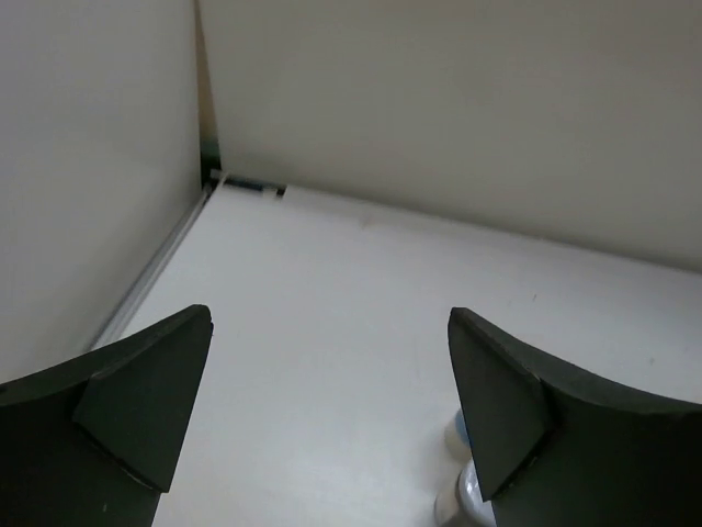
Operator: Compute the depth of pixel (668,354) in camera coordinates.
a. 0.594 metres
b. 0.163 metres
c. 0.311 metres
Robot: a
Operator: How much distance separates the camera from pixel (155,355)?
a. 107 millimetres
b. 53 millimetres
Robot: a
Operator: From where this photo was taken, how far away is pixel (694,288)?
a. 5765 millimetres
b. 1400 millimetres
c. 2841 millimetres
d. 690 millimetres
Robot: d
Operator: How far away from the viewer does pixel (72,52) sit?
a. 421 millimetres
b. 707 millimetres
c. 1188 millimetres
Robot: a
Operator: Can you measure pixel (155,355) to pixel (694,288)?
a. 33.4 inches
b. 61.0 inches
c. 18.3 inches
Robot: a
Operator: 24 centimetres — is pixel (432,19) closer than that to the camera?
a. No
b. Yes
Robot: a
